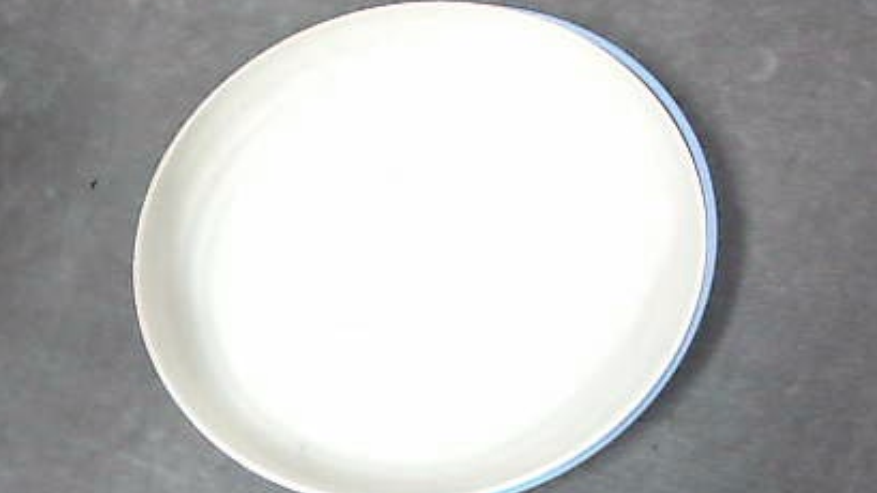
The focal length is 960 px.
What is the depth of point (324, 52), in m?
0.400
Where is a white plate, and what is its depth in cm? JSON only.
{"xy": [425, 245], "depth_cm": 37.5}
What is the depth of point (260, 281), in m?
0.385
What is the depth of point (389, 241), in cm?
37.9
